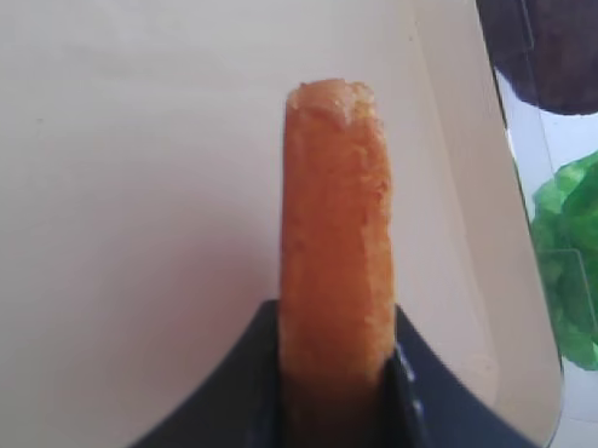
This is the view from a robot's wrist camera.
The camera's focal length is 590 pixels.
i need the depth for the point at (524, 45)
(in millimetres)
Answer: The depth is 227 millimetres.
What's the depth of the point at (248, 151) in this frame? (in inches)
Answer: The camera is 7.0 inches from the point at (248, 151).
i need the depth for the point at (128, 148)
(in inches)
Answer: The camera is 6.2 inches from the point at (128, 148).
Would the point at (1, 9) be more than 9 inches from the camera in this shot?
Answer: No.
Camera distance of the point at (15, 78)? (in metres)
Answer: Roughly 0.141 metres.
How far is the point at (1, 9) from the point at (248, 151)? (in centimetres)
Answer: Best guess: 7.2 centimetres.
